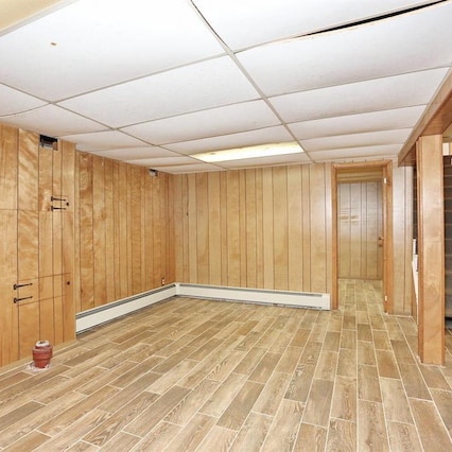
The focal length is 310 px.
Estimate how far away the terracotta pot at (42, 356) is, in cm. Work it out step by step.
Endpoints: (42, 340), (42, 369)
Real size ≈ 27.2 cm
Apparent size = 369 − 340 = 29 px
Distance = focal length × real size ÷ apparent size = 310 × 27.2 ÷ 29 = 290.8 cm
